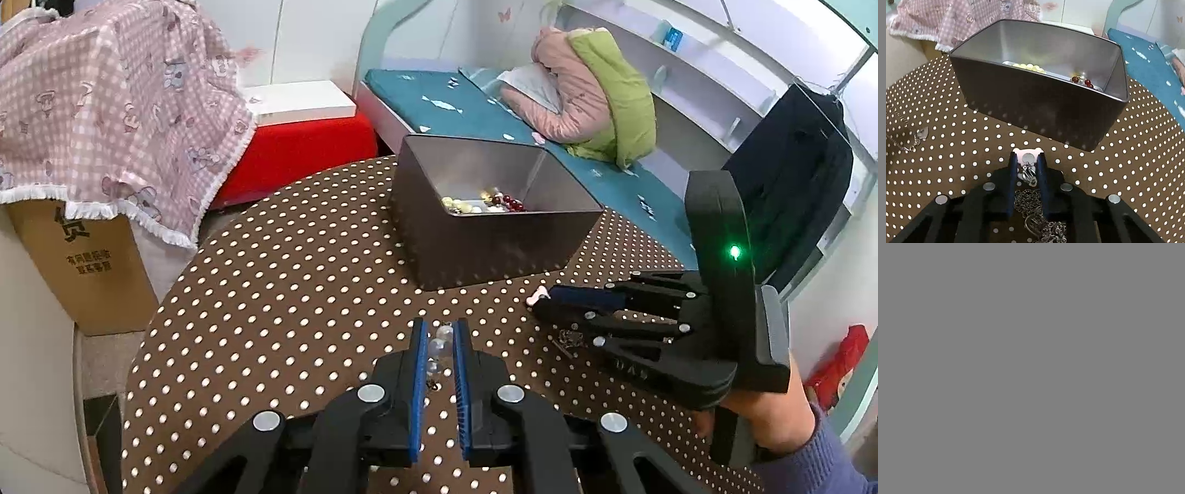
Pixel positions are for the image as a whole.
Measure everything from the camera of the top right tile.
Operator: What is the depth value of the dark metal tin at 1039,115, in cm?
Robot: 12.5 cm or so.
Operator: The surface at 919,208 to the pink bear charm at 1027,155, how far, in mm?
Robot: I'd say 112 mm.
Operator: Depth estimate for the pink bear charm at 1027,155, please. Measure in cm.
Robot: Close to 12.0 cm.
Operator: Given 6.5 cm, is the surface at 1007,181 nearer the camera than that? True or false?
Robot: false
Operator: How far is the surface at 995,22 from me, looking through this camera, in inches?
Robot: Around 5.9 in.
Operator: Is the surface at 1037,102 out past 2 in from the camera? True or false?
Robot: true
